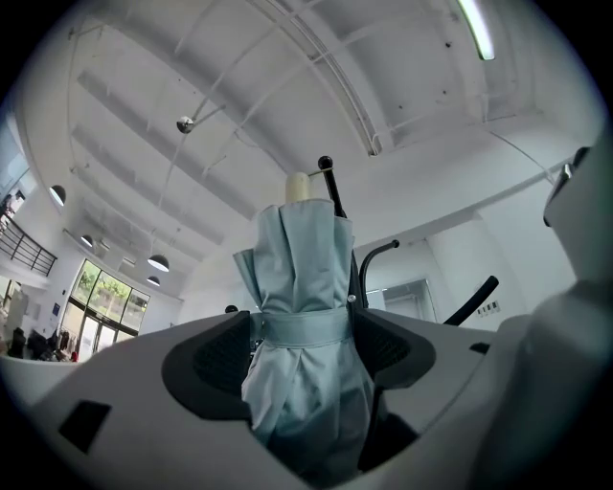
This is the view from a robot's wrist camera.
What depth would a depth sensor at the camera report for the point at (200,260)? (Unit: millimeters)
around 4320 mm
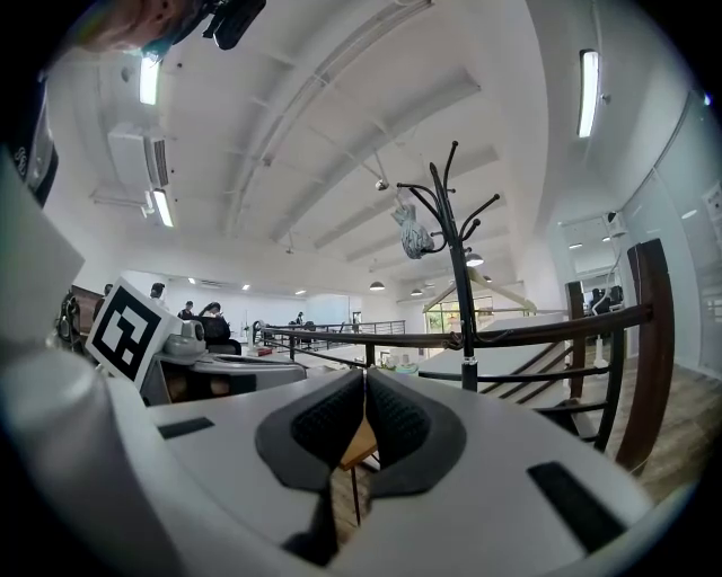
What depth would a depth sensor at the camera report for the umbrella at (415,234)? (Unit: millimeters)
around 569 mm
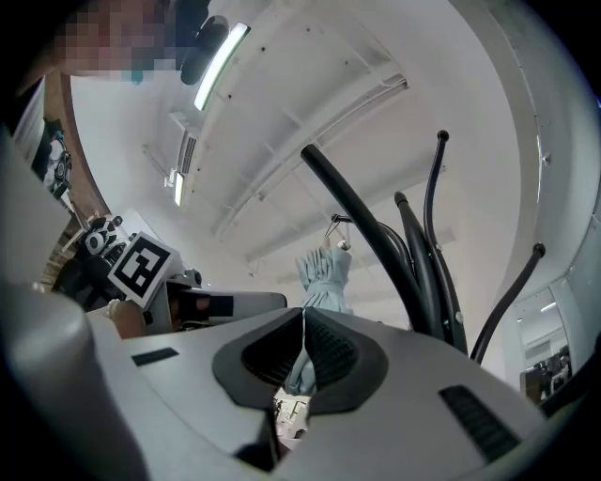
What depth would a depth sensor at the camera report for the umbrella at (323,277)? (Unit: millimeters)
around 211 mm
